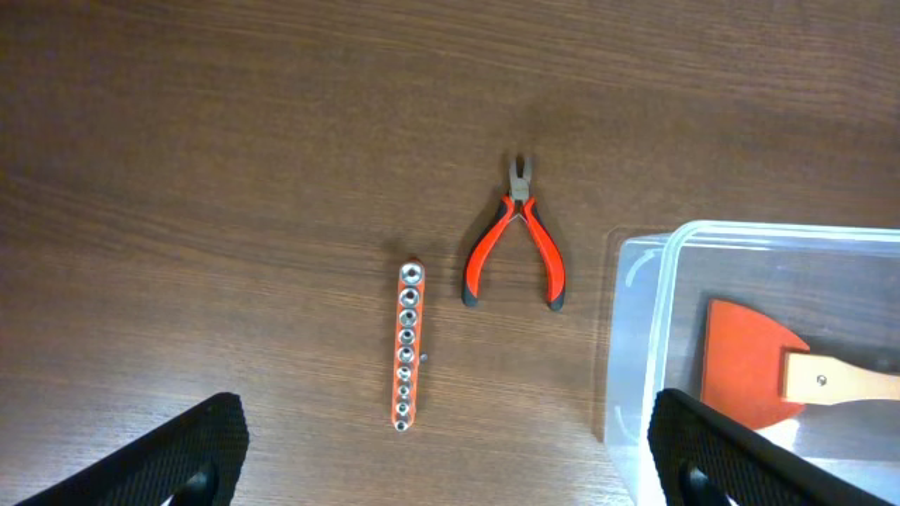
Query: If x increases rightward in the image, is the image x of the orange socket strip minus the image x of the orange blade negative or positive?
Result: Negative.
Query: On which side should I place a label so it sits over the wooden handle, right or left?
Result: Right.
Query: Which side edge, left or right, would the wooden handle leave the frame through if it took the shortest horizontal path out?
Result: Right.
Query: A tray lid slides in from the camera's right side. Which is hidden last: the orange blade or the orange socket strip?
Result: The orange socket strip.
